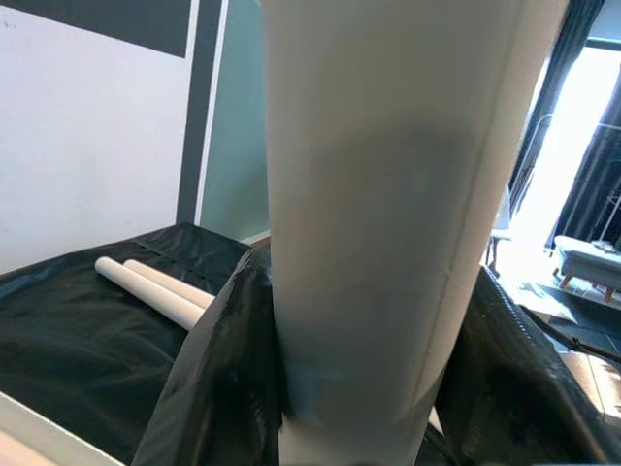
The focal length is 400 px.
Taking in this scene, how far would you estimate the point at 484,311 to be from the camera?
0.06 meters

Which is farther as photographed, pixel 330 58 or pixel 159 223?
pixel 159 223

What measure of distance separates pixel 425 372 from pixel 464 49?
47 mm

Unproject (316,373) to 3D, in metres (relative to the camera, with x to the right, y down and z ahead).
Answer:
(0.000, 0.023, 0.064)

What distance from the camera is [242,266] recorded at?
2.94 inches

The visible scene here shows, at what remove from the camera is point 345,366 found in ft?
0.20

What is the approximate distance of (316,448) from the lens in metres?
0.07

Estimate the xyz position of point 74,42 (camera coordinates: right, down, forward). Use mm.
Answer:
(-356, -281, 576)

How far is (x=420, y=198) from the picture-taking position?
0.05 metres

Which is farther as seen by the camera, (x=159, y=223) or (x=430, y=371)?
(x=159, y=223)

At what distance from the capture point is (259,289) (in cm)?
6.7

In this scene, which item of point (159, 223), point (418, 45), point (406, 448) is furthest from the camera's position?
point (159, 223)

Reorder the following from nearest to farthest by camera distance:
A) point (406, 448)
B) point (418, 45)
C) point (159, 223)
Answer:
point (418, 45)
point (406, 448)
point (159, 223)

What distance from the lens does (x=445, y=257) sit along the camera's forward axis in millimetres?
55

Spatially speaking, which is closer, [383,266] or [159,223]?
[383,266]

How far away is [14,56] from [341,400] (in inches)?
26.69

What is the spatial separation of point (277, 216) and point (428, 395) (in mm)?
40

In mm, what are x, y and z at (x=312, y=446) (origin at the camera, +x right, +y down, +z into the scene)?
(0, 40, 74)

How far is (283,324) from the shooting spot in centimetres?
6.4

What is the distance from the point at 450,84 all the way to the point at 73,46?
2.285 ft

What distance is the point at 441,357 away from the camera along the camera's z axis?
0.206 ft
